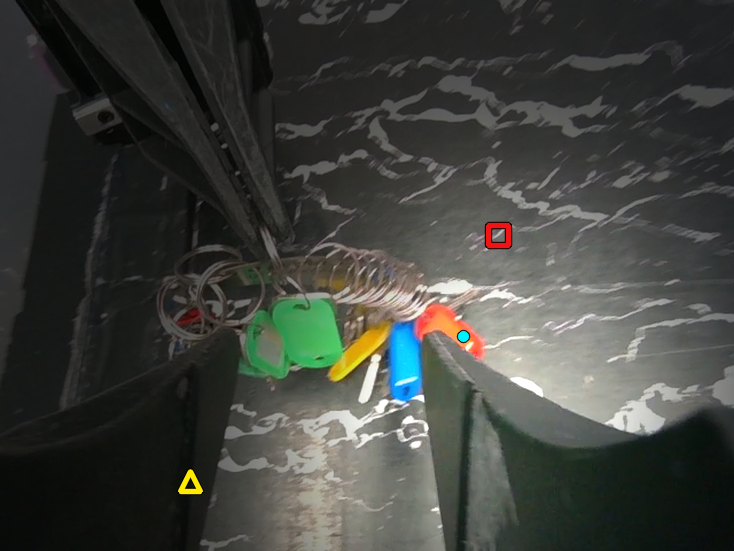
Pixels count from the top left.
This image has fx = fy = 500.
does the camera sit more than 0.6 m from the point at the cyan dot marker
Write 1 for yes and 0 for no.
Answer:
0
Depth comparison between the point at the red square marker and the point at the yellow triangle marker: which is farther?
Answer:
point at the red square marker
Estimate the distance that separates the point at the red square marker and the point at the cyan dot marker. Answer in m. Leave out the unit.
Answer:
0.078
